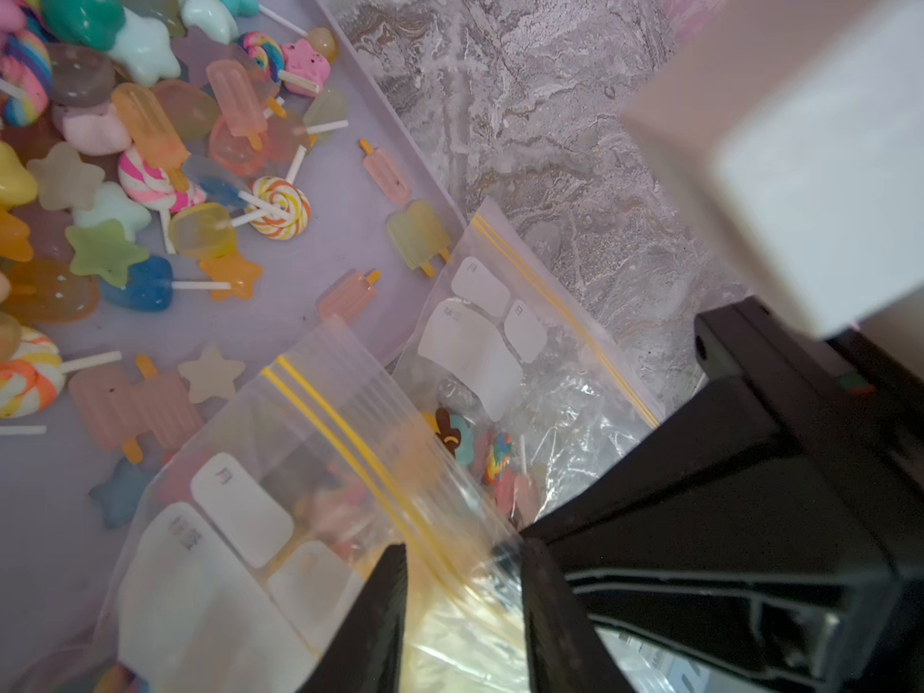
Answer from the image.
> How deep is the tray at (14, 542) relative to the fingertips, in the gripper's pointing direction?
0.022 m
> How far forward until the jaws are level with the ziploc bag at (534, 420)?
0.115 m
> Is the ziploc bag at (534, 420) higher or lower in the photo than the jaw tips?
higher
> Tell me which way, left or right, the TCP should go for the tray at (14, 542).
left
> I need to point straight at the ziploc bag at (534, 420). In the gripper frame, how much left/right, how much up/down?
right: 0.039 m, then down: 0.049 m
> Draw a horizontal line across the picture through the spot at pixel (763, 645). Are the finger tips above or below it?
above
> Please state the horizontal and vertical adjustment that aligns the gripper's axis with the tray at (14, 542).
left: 0.145 m, then down: 0.023 m
